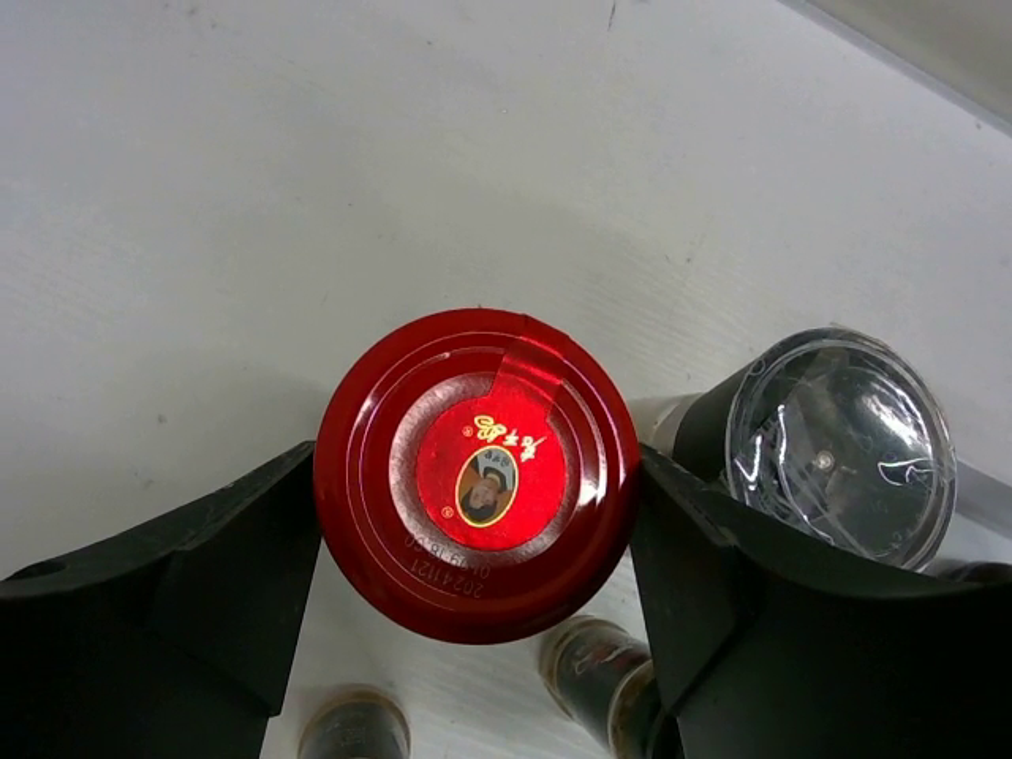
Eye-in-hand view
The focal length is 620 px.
| depth reading for the red-capped jar | 11.7 cm |
| object width the red-capped jar | 6.2 cm |
